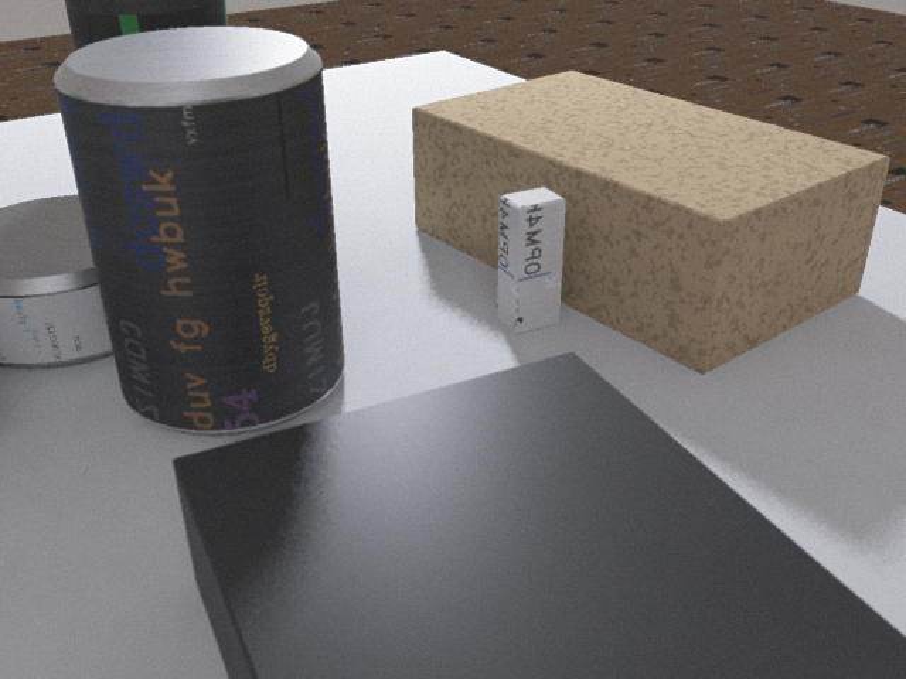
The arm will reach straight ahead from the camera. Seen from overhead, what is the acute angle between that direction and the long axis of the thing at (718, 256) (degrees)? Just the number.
38
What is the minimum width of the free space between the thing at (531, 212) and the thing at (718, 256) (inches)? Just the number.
0.4
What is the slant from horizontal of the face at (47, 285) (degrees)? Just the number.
44
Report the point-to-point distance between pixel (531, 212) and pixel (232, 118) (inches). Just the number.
4.6
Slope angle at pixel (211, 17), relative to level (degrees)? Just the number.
90
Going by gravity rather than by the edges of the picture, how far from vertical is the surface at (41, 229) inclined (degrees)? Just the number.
90
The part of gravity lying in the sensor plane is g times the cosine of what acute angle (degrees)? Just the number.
30
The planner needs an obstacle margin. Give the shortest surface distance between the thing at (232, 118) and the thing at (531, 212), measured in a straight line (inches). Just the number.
2.5
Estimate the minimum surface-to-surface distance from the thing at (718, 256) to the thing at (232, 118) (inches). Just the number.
3.4
